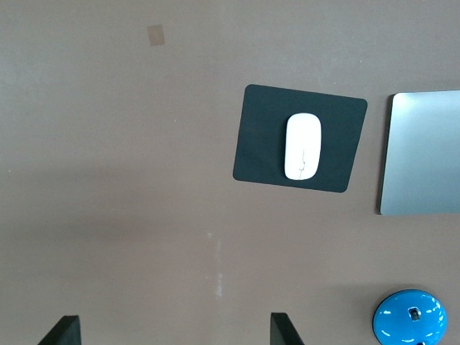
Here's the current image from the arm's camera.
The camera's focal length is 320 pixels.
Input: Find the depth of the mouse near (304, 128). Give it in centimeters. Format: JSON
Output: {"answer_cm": 52.8}
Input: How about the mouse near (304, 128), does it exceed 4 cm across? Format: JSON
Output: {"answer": true}
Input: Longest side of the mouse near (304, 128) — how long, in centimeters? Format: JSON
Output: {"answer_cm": 11.1}
